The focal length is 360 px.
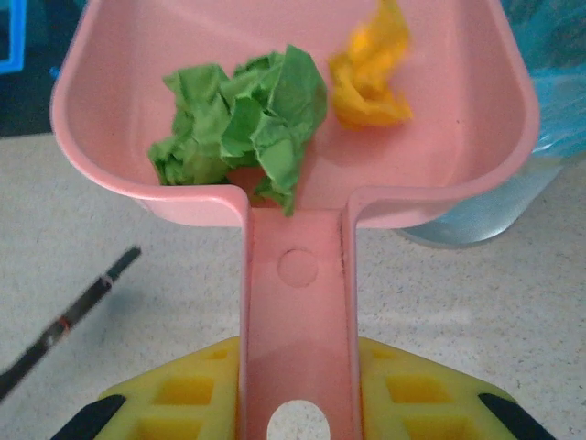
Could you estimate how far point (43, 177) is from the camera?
656 mm

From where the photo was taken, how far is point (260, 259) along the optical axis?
0.290 feet

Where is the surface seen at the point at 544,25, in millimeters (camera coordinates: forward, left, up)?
(347, -244, 194)

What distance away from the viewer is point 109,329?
1.588 ft

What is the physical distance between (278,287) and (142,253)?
50.4 centimetres

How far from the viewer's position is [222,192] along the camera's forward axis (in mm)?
85

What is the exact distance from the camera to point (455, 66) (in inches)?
5.36

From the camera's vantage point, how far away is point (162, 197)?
0.281 ft

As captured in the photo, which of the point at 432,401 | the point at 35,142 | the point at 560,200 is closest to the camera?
the point at 432,401

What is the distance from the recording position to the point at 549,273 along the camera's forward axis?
42.6cm

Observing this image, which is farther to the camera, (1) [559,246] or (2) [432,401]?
(1) [559,246]

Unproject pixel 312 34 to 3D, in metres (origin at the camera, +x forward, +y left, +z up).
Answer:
(0.145, -0.007, 0.077)

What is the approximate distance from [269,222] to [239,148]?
27mm

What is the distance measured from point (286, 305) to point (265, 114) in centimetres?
5.3

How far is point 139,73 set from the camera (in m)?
0.14

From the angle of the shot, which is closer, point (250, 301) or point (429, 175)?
point (250, 301)
